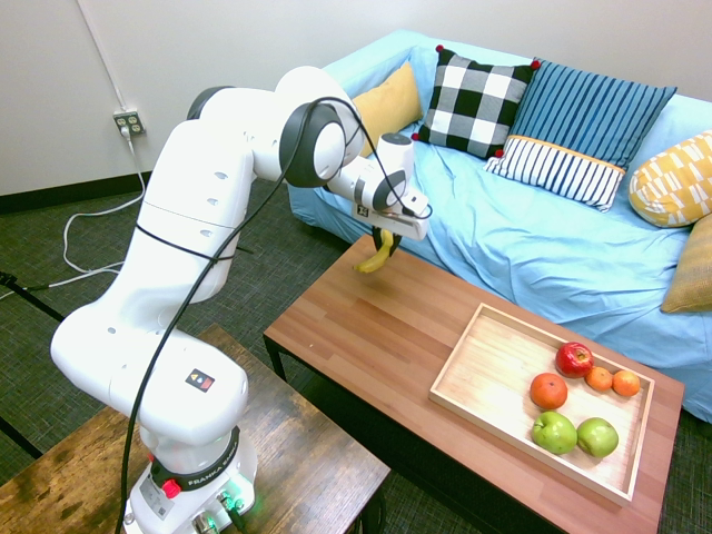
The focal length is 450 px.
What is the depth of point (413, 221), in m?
1.076
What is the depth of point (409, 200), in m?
1.042
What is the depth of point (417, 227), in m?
1.073
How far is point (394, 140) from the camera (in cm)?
94.0
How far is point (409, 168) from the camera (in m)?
0.986
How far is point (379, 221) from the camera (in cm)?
112.9
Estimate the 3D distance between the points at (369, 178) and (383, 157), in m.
0.057
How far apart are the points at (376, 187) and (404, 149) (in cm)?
10.7
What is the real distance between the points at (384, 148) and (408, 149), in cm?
5.3
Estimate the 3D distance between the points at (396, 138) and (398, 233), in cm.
26.1
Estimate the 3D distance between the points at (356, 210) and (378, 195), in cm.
23.4
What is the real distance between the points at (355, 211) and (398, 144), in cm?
25.9
